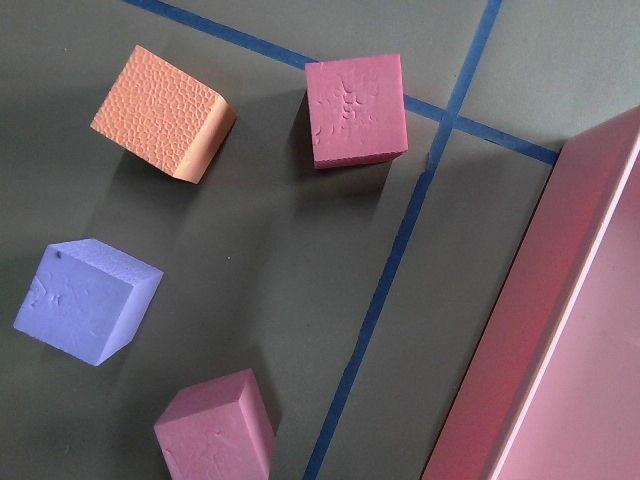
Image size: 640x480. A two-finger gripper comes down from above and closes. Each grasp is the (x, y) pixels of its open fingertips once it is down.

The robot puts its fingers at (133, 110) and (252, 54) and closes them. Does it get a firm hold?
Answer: No

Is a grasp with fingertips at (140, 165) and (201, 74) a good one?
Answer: Yes

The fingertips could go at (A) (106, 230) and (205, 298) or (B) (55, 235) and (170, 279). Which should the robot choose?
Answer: B

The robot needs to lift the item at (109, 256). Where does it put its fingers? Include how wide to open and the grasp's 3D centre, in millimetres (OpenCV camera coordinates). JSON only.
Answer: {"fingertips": [[53, 242], [163, 295]], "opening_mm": 85, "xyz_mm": [-150, 22, 325]}

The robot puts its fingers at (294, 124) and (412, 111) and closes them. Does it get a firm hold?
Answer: Yes

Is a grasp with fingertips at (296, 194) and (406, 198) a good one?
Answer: No

